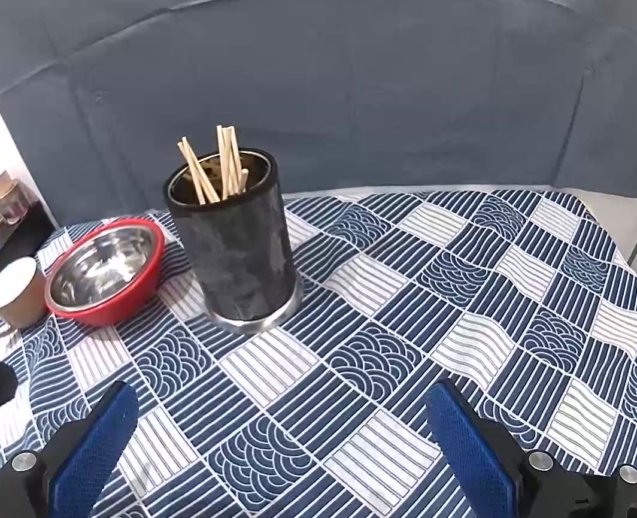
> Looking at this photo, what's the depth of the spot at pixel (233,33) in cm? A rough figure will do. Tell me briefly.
Approximately 39cm.
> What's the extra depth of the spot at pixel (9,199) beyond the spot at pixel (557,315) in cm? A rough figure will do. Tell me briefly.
by 13cm
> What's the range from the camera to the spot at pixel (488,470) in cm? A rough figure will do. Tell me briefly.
The spot at pixel (488,470) sits about 7cm away.
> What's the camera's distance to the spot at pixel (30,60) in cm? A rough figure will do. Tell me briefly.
37cm, roughly.
